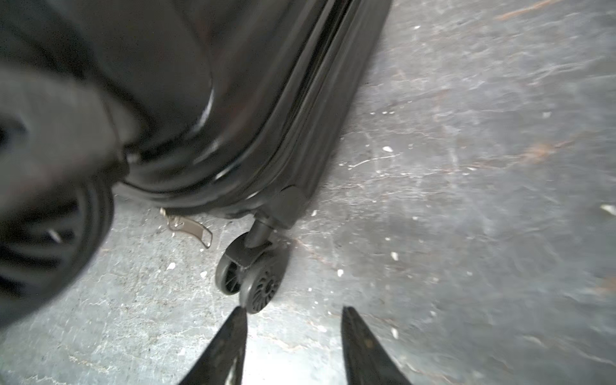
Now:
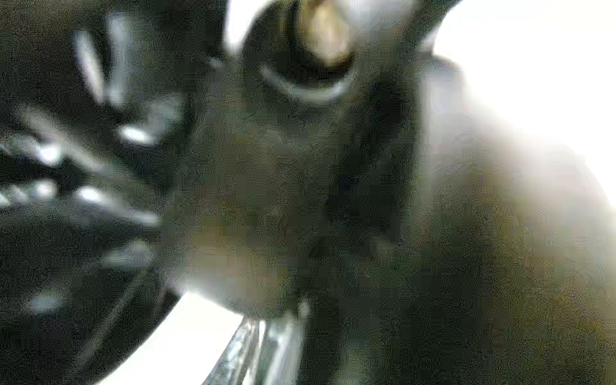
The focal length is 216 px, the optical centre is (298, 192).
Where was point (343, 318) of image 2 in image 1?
moved
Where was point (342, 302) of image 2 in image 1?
moved
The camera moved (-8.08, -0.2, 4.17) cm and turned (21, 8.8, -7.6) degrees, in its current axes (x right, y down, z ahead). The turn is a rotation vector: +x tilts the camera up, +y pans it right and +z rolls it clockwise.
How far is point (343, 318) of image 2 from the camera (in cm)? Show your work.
Match in image 1: it moved, so can't triangulate
Depth: about 4.9 cm
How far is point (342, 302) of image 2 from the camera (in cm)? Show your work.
Match in image 1: it moved, so can't triangulate
Depth: about 5.0 cm
